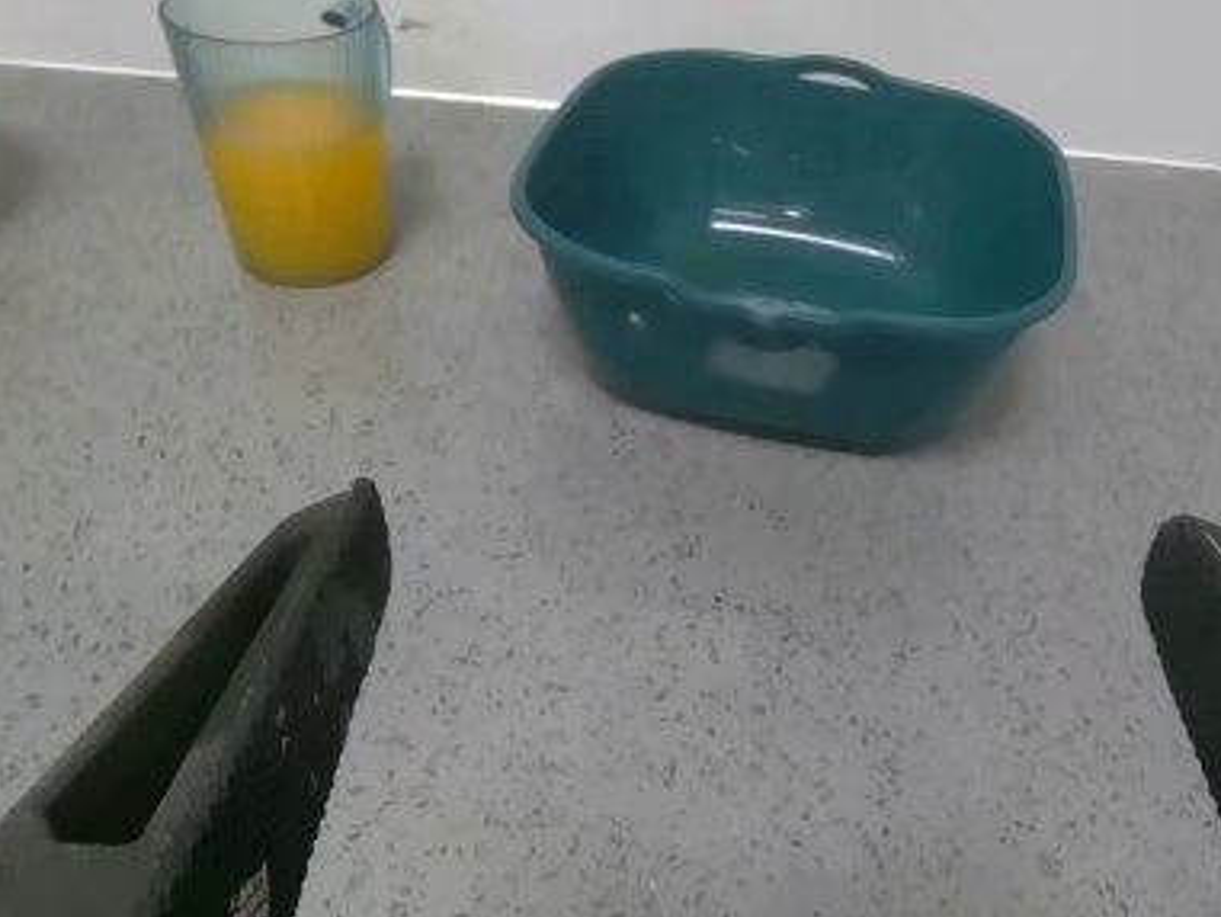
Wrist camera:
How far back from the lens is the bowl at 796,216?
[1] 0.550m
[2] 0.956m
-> 1
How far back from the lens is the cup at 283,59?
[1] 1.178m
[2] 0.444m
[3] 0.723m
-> 2
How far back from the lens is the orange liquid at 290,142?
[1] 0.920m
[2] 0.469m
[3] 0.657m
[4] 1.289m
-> 2
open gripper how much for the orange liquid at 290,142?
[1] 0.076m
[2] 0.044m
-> 1
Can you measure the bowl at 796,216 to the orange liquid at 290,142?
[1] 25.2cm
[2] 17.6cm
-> 1
